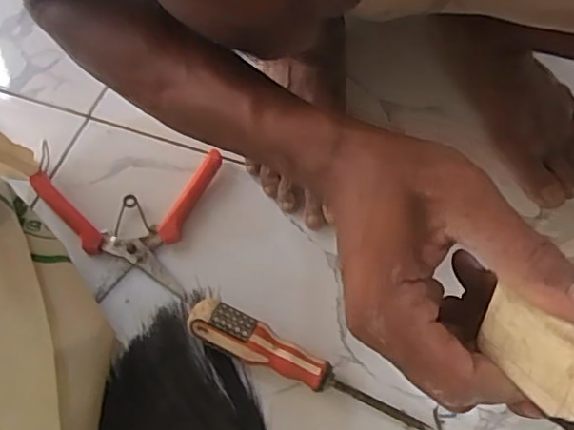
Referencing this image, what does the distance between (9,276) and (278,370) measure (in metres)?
0.198

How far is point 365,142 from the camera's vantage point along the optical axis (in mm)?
259

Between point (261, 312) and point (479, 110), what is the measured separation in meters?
0.269

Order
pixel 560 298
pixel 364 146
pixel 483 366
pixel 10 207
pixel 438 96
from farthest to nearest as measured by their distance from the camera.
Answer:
1. pixel 438 96
2. pixel 10 207
3. pixel 364 146
4. pixel 483 366
5. pixel 560 298

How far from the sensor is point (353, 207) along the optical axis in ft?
0.817

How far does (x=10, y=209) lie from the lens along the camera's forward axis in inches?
17.65

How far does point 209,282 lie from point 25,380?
7.04 inches

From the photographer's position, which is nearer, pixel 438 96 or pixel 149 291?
pixel 149 291

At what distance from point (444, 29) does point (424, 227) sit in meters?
0.390

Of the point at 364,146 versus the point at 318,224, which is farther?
the point at 318,224

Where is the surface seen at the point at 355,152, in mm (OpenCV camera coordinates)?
(30, -27, 258)

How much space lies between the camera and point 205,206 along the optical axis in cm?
52.7

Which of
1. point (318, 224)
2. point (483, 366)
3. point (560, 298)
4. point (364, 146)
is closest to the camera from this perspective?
point (560, 298)

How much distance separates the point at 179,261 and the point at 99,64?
0.653ft

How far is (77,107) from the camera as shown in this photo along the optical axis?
0.579 metres

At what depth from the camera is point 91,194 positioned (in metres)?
0.532

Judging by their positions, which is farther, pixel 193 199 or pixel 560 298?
pixel 193 199

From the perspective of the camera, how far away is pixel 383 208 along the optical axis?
23.5cm

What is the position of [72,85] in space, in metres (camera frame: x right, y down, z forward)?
(-0.214, -0.130, 0.592)

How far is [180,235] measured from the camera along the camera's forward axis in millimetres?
511

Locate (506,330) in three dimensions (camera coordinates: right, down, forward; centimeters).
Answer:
(8.4, 4.4, 22.6)

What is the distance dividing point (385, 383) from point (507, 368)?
244 millimetres

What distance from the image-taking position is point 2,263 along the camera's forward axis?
0.387 m
